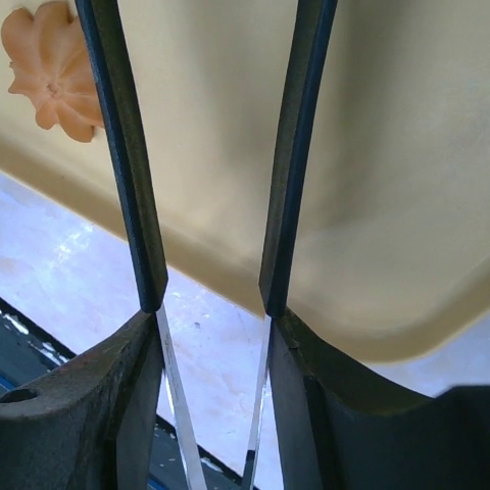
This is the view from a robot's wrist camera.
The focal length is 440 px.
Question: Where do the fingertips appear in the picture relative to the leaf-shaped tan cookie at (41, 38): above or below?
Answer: below

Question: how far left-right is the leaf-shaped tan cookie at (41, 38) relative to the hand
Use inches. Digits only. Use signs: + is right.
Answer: -2.2

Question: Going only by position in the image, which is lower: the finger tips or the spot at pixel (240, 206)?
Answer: the finger tips

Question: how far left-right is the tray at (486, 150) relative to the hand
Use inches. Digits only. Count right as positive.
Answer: 3.2

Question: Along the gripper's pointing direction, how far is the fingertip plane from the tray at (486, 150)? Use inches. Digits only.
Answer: 1.1

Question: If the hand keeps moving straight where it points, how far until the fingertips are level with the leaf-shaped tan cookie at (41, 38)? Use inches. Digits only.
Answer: 2.3

